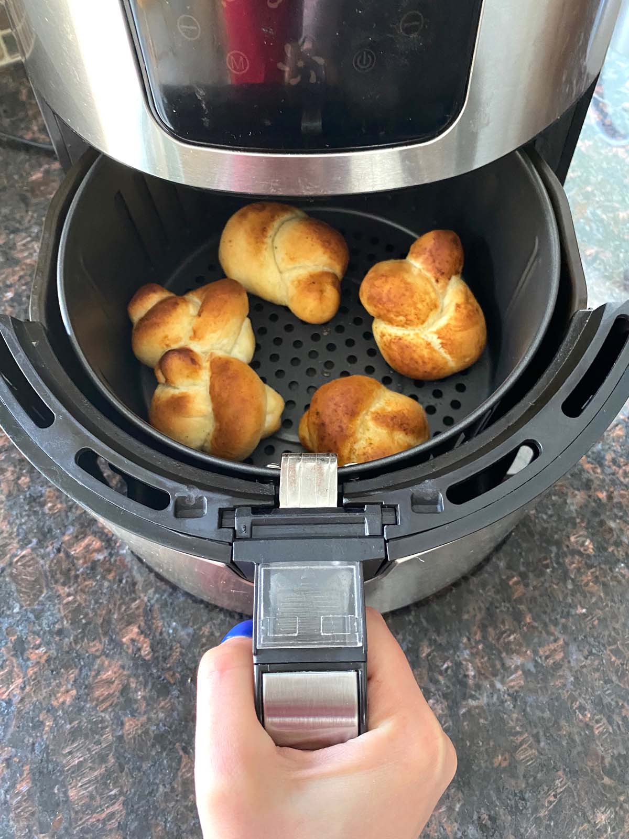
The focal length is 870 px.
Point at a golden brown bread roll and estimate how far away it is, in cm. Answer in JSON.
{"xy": [425, 309], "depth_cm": 39.0}
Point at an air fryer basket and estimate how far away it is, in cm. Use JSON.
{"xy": [289, 348], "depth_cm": 42.6}
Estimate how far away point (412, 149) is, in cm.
29.6
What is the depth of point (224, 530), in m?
0.274
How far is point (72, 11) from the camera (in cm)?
27.3
